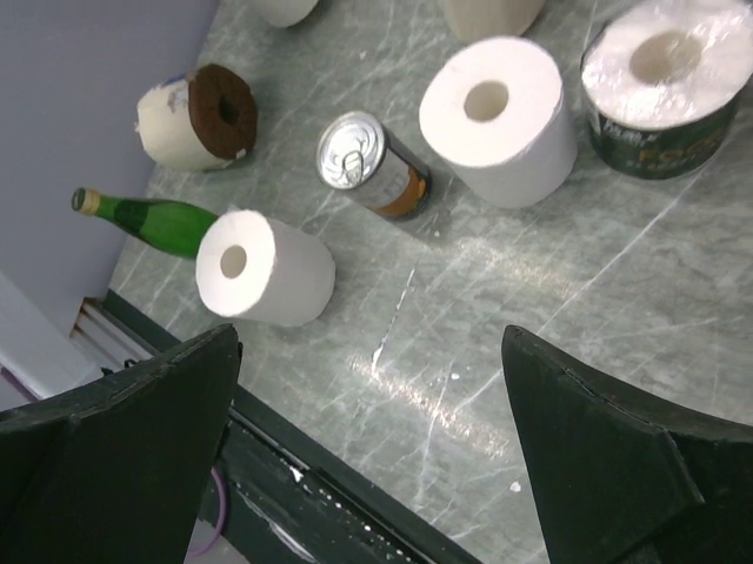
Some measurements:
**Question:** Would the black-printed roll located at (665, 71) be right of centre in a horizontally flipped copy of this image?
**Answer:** no

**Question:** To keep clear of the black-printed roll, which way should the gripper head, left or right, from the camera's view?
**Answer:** left

